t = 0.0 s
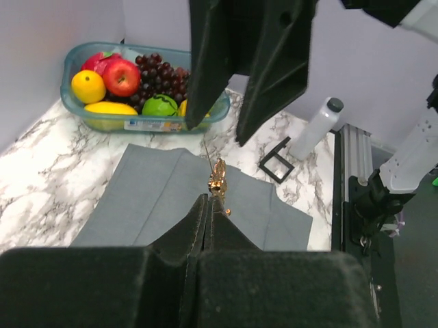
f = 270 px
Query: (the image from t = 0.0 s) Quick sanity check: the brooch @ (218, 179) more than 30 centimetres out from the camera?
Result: No
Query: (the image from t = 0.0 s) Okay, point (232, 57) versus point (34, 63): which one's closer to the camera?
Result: point (232, 57)
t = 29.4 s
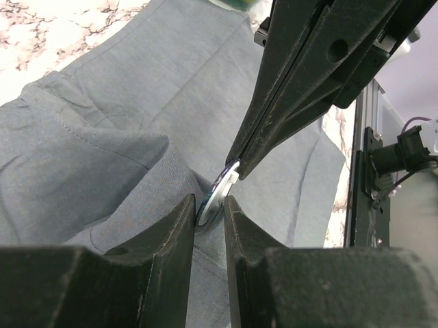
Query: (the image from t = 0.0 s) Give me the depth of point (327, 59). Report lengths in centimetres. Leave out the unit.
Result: 71.6
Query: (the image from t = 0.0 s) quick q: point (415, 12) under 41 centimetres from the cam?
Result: Yes
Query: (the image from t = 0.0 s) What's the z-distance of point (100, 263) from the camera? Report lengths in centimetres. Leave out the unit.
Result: 3.3
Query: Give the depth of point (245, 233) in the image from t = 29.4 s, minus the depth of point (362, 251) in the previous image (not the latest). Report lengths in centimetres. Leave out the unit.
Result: -51.7
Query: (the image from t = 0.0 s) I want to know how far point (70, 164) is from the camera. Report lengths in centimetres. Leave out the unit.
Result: 54.4
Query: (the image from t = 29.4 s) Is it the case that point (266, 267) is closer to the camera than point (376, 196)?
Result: Yes
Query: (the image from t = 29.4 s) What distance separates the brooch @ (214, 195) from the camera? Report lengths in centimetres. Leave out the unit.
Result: 13.5
